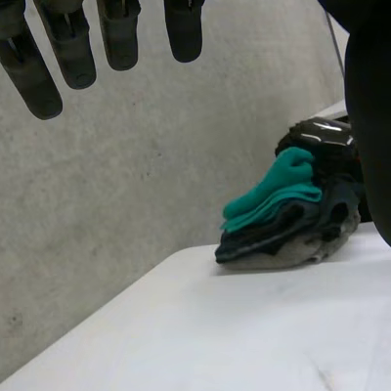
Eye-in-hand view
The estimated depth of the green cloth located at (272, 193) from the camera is 0.627 m.
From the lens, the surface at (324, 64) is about 2.307 m away.
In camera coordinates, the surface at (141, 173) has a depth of 0.940 m.
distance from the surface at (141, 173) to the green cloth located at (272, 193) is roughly 0.409 m
